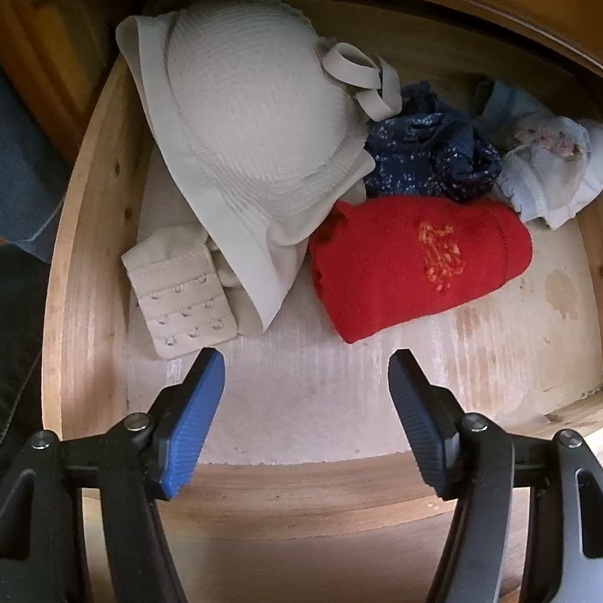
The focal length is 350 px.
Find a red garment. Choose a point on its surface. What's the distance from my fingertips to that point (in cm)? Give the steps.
Where the fingertips would meet: at (304, 349), depth ≈ 13.1 cm
Red garment: at (390, 260), depth ≈ 14.3 cm
Forward = object depth - fingertip depth = 14.3 - 13.1 = 1.2 cm
Right of the fingertips ≈ 3.6 cm
Down from the fingertips ≈ -3.5 cm
Straight-line distance = √(forward² + right² + down²) = √(1.2² + 3.6² + (-3.5)²) = 5.2 cm
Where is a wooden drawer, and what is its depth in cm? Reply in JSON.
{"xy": [306, 500], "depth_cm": 11.0}
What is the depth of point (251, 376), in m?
0.156
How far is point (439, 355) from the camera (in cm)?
17.0
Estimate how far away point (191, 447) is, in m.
0.077
